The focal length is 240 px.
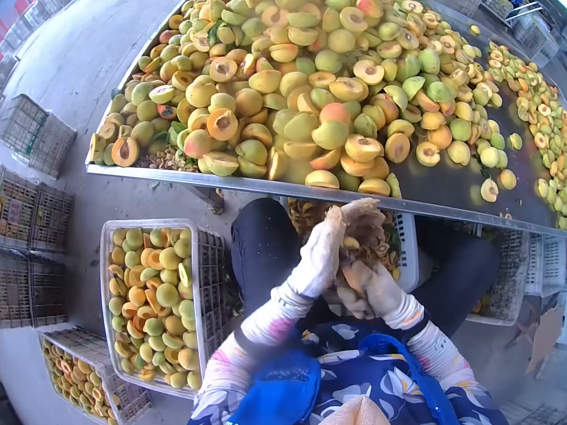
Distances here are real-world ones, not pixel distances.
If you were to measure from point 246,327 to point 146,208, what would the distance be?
80.3 cm

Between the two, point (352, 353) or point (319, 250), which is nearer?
point (319, 250)

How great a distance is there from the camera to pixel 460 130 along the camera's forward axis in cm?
44.2

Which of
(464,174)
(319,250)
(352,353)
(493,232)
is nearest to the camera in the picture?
(319,250)

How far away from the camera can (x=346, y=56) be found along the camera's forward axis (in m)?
0.437

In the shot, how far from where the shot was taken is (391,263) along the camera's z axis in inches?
24.60

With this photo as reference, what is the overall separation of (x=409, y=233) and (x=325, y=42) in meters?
0.522

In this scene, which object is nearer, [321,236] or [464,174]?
[321,236]

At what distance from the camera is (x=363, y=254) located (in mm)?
603

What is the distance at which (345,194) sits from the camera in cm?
40.1

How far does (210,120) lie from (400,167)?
416 mm

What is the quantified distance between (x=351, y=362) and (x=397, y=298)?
124 mm

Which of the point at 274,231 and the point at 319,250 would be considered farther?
the point at 274,231

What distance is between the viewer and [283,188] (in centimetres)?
40.7

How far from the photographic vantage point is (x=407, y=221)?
1.896ft

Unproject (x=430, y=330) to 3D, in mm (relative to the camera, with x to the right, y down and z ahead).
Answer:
(229, 189, 284)

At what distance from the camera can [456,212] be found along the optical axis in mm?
391

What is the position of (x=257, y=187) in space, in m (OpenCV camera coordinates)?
(-0.047, -0.045, 0.414)

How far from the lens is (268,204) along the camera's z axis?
0.450 metres

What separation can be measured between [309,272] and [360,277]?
7.3cm

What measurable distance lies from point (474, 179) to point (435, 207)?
221mm

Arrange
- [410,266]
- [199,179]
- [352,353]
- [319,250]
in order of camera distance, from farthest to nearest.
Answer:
1. [410,266]
2. [199,179]
3. [352,353]
4. [319,250]

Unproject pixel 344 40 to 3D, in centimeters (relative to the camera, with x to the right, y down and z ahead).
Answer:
(12.6, -36.8, 39.2)
